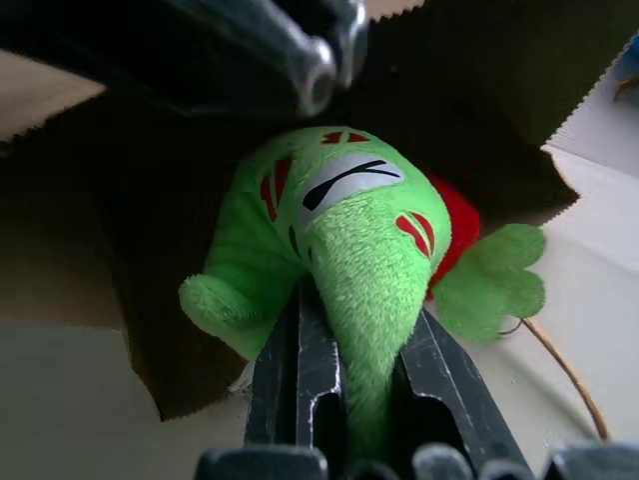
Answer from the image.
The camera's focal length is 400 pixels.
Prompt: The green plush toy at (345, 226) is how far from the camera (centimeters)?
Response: Looks like 7.3 centimeters.

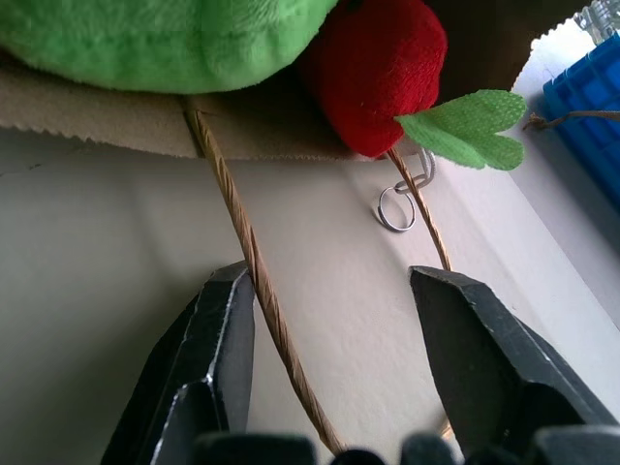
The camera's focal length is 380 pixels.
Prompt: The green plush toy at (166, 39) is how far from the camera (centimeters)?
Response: Looks like 7.5 centimeters.

